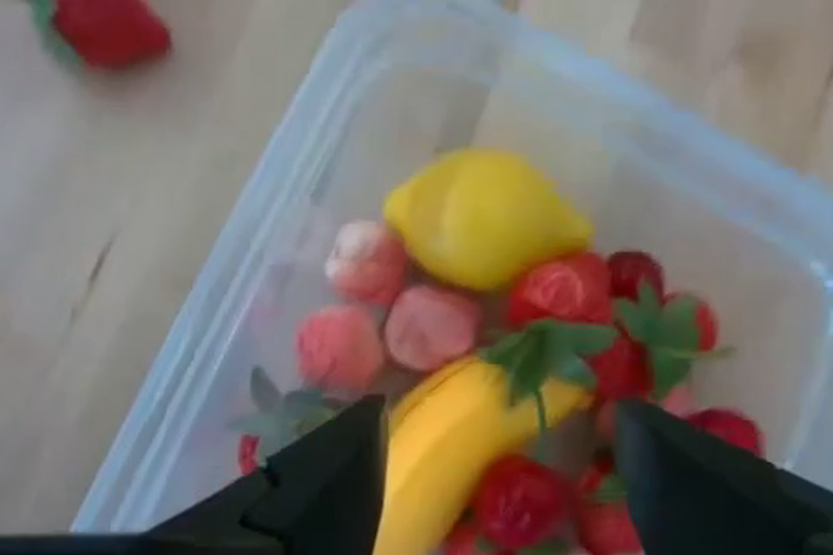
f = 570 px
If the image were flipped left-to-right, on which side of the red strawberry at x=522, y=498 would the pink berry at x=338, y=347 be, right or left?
Right
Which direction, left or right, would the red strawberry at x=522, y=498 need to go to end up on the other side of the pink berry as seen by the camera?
Left
